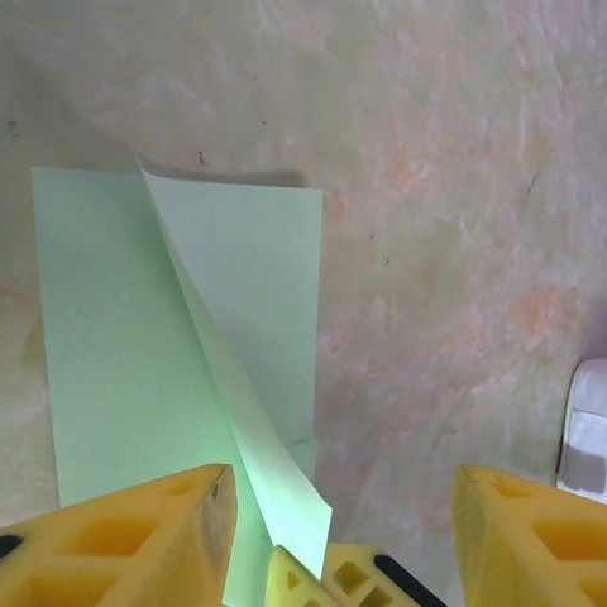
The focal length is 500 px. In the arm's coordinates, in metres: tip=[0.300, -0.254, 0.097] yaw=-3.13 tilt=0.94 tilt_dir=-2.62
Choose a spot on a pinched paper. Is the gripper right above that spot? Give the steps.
Pinched paper: at (124, 355)
Spot straight below the gripper: (132, 382)
Error right in the image ≈ -0.003 m
Error up in the image ≈ 0.009 m
Image right, in the arm's axes = (cos(yaw), sin(yaw)) = (cos(-3.13), sin(-3.13)) = (-1.000, -0.012)
Image up, in the arm's axes = (-sin(yaw), cos(yaw)) = (0.012, -1.000)
Move = error right * image right + error up * image up = -0.003 * (-1.000, -0.012) + 0.009 * (0.012, -1.000) = (0.003, -0.009) m
Target = tip + move = (0.300, -0.254) + (0.003, -0.009) = (0.303, -0.263) m
Distance to move = sqrt(0.003^2 + (-0.009)^2) = 0.009 m
Lined up (within 0.02 m)? 0.009 < 0.02, so yes
